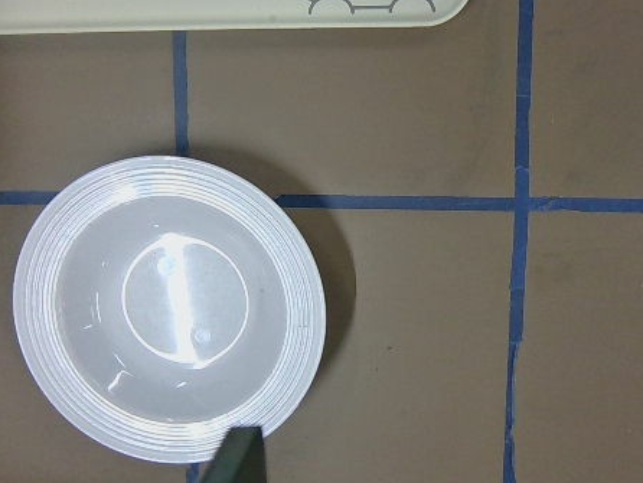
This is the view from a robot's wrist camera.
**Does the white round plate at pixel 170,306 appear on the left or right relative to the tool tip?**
left

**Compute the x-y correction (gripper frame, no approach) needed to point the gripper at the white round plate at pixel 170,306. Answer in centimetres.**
19.5 cm to the left, 6.2 cm down

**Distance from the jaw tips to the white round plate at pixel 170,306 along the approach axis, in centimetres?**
33.2 cm

